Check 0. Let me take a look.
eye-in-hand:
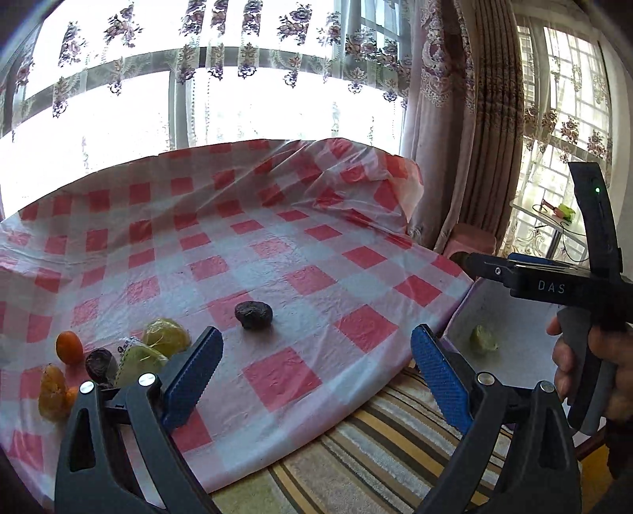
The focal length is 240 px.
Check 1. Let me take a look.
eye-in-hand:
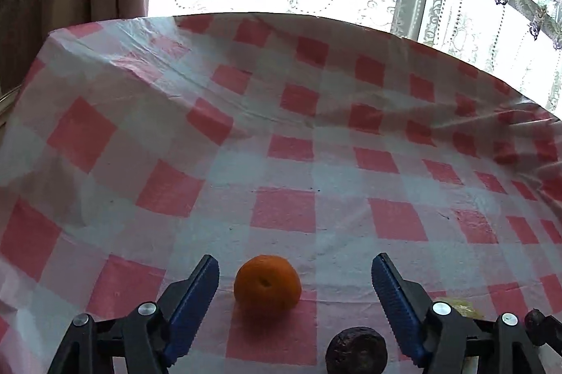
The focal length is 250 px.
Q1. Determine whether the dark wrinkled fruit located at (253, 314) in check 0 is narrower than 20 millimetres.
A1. No.

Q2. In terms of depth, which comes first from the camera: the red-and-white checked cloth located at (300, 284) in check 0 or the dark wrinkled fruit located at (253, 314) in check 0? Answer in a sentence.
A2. Pretty sure it's the dark wrinkled fruit.

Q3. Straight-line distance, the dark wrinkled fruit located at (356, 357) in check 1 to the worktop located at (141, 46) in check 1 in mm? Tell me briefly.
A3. Just about 388 millimetres.

